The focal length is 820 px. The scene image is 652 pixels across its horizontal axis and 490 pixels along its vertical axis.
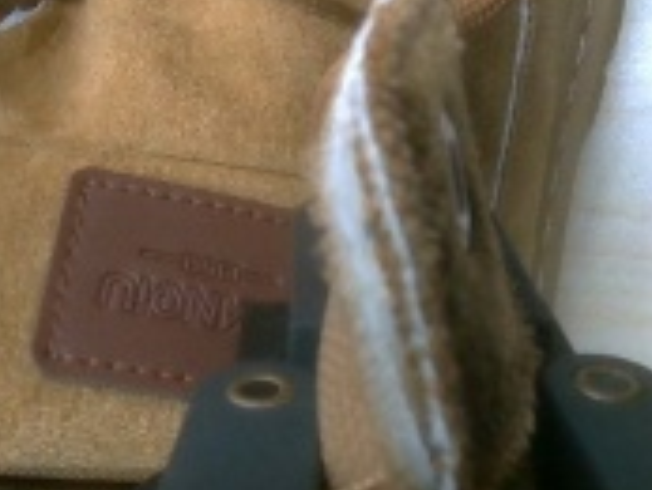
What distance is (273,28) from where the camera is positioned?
0.13 meters

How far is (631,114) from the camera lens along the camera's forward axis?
17.6cm

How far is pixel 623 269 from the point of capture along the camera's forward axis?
7.01 inches

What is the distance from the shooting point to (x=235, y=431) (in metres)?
0.07

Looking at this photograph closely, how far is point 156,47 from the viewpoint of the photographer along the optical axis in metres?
0.12

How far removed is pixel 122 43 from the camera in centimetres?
12.3

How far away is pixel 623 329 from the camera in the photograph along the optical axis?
0.18 metres

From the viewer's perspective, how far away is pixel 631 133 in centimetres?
17.6

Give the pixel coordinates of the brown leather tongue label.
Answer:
[160, 277]

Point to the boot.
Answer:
[133, 126]
